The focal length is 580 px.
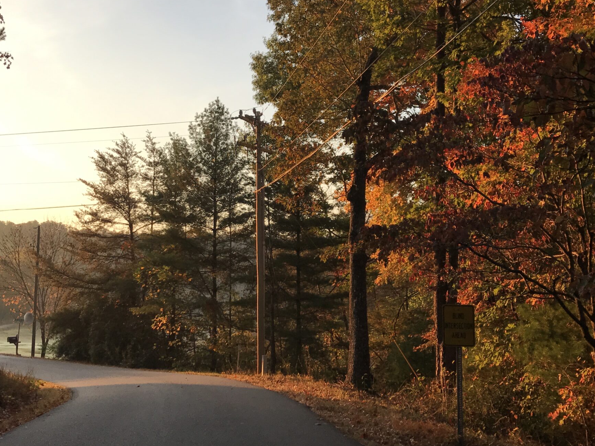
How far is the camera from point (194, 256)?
36.3 metres

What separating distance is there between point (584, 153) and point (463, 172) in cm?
664

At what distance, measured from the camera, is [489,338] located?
45.1 feet

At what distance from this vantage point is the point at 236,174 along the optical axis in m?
37.1

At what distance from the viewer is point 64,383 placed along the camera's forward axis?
62.6 feet

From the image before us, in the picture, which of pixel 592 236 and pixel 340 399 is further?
pixel 340 399

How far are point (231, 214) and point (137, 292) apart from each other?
806cm

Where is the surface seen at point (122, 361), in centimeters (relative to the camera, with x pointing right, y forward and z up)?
(-1097, 3633, -869)

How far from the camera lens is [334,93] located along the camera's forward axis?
57.1 ft

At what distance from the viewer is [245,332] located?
3774 cm

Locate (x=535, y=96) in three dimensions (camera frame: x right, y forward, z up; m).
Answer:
(1.70, 4.17, 0.90)

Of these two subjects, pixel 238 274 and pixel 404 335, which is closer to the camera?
pixel 404 335

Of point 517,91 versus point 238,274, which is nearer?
point 517,91

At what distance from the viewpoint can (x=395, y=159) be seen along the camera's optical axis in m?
8.08

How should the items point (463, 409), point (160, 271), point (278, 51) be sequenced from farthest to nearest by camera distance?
point (160, 271), point (278, 51), point (463, 409)

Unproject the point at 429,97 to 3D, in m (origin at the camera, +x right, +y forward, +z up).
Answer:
(3.62, 16.03, 3.44)

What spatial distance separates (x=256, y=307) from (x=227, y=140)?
35.7 ft

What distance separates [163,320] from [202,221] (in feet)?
23.9

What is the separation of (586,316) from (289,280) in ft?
83.1

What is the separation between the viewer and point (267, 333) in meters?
36.9

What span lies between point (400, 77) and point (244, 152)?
777 inches

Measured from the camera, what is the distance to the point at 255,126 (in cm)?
2249

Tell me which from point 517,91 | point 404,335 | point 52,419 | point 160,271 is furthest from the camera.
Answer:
point 160,271
